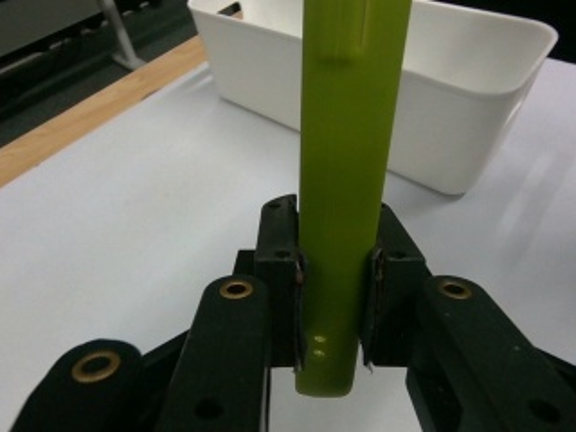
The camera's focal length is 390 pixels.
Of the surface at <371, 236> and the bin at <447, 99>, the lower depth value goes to the surface at <371, 236>.
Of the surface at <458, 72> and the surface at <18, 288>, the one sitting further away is the surface at <458, 72>.
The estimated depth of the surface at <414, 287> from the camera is 8.0 centimetres.
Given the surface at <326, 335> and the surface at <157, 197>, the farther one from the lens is the surface at <157, 197>.
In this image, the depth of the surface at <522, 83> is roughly 21.8 centimetres.
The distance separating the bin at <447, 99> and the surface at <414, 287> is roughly 18.6 centimetres.
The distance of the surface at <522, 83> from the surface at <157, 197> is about 26.6 centimetres.
